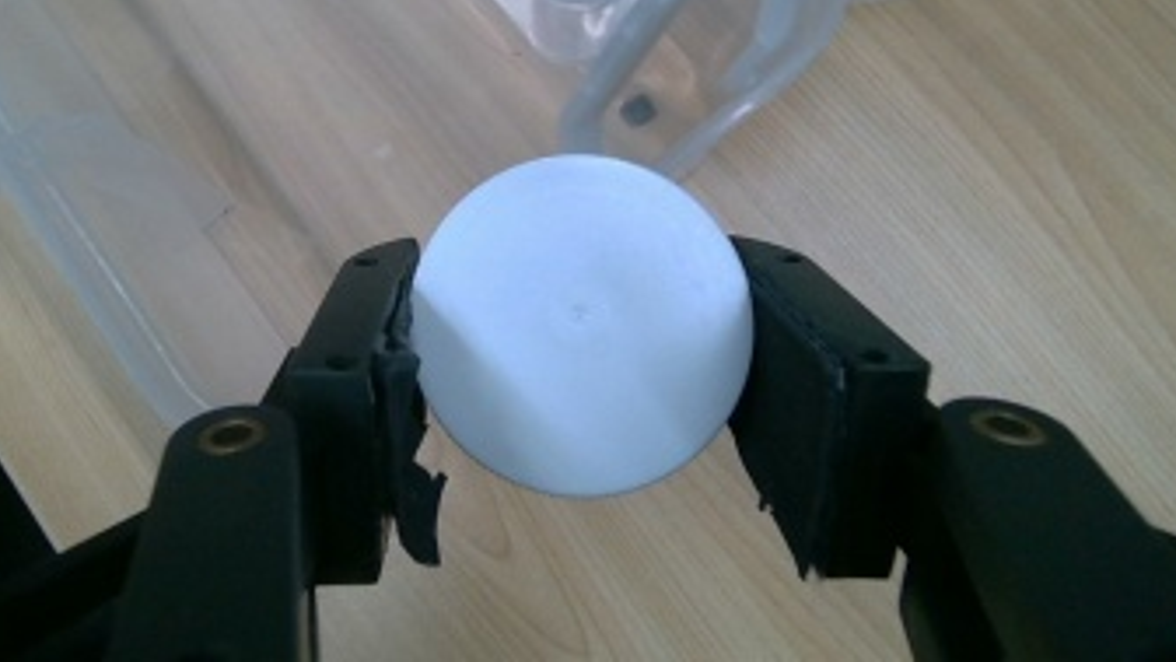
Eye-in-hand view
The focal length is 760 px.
### Measure the width of the white ball from the image.
[a] 36 mm
[b] 21 mm
a

### What depth would a depth sensor at the camera report for the white ball?
[a] 28 mm
[b] 47 mm
[c] 81 mm
[d] 16 mm
c

